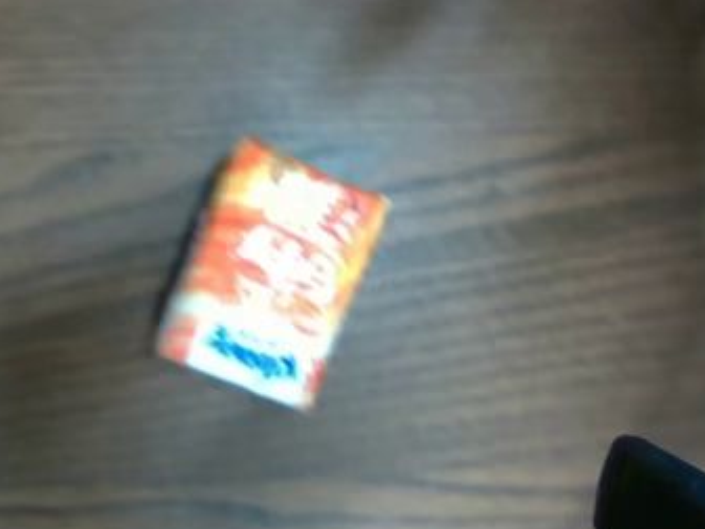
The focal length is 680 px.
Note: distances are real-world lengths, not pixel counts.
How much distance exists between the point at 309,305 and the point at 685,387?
151 millimetres

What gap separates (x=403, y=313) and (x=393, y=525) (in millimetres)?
76

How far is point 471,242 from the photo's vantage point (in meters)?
0.261

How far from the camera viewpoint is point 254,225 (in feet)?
0.697

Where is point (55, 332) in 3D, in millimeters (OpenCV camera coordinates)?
(-104, 24, 227)

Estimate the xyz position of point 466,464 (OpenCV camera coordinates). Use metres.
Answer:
(0.039, 0.072, 0.259)

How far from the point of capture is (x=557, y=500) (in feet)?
0.875

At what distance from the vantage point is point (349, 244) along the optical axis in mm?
220

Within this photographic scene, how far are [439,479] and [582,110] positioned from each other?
14.6 cm

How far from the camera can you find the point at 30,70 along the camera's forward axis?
22.6cm

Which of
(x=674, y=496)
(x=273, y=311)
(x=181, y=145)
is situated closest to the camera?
(x=674, y=496)

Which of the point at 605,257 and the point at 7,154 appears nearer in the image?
the point at 7,154

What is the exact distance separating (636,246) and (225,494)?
0.577 ft

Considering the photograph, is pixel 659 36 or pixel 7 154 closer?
pixel 7 154

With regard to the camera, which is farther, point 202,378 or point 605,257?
point 605,257

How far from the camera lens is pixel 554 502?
26.6cm

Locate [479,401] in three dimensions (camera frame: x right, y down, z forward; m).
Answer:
(0.044, 0.049, 0.261)

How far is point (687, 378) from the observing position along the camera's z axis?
0.278m

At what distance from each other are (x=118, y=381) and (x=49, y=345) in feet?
0.090

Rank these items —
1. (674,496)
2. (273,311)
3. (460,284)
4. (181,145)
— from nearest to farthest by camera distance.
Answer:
1. (674,496)
2. (273,311)
3. (181,145)
4. (460,284)

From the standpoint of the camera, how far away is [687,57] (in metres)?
0.279

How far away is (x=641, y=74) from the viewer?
10.84 inches

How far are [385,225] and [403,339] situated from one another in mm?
41
